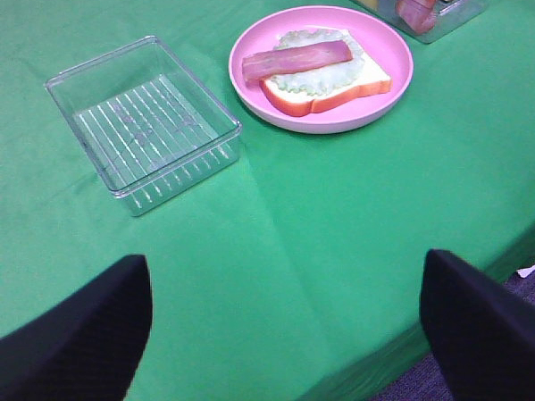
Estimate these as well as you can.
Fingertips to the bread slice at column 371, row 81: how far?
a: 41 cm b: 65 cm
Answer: a
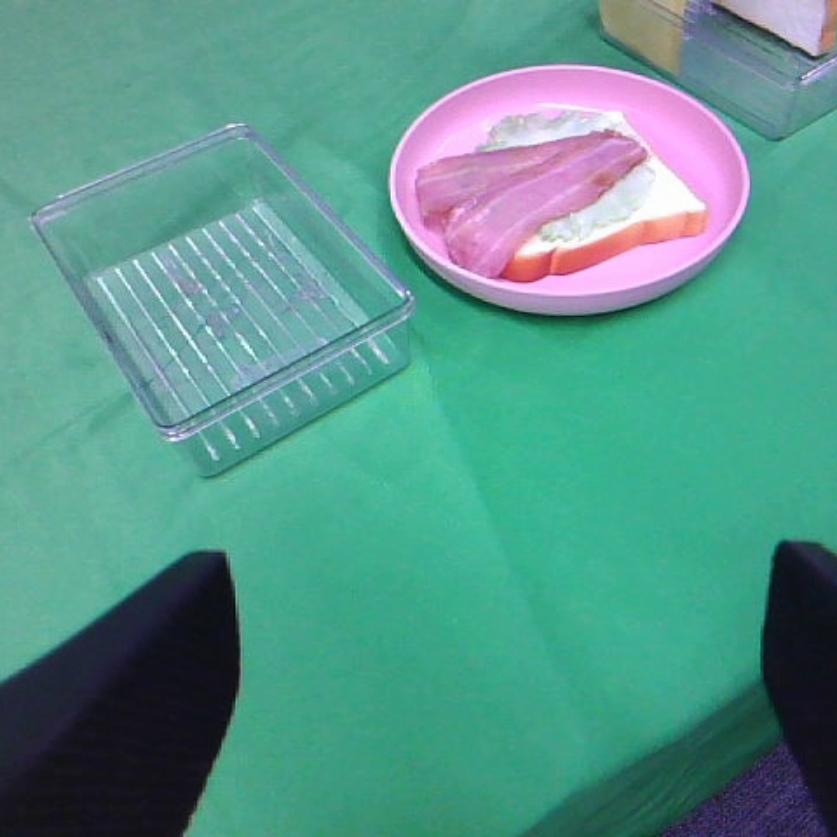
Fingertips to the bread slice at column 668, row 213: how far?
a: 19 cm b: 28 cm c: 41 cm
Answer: c
